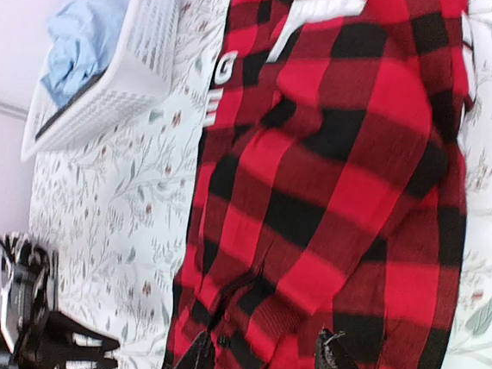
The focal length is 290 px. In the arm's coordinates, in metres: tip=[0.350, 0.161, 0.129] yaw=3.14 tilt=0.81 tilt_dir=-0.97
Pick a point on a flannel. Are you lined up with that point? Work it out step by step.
Flannel: pixel (328, 219)
Where the gripper would land if it went straight down: (347, 294)
Gap right in the image ~ -0.009 m
Gap up in the image ~ 0.052 m
Image right, in the arm's axes = (cos(yaw), sin(yaw)) = (cos(3.14), sin(3.14)) = (-1.000, 0.002)
Image up, in the arm's axes = (-sin(yaw), cos(yaw)) = (-0.002, -1.000)
Move = gap right * image right + gap up * image up = -0.009 * (-1.000, 0.002) + 0.052 * (-0.002, -1.000) = (0.009, -0.052) m
New position = tip + move = (0.350, 0.161) + (0.009, -0.052) = (0.359, 0.109) m
Length of the move = sqrt(0.009**2 + (-0.052)**2) = 0.053 m
Lined up (within 0.02 m)? 0.053 >= 0.02, so no
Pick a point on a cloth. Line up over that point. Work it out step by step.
Cloth: pixel (84, 29)
Where the gripper would land if it went straight down: (347, 294)
Gap right in the image ~ -0.285 m
Gap up in the image ~ 0.320 m
Image right, in the arm's axes = (cos(yaw), sin(yaw)) = (cos(3.14), sin(3.14)) = (-1.000, 0.002)
Image up, in the arm's axes = (-sin(yaw), cos(yaw)) = (-0.002, -1.000)
Move = gap right * image right + gap up * image up = -0.285 * (-1.000, 0.002) + 0.320 * (-0.002, -1.000) = (0.284, -0.321) m
New position = tip + move = (0.350, 0.161) + (0.284, -0.321) = (0.634, -0.160) m
Length of the move = sqrt(0.284**2 + (-0.321)**2) = 0.429 m
Lined up before the move (within 0.02 m)? 0.429 >= 0.02, so no
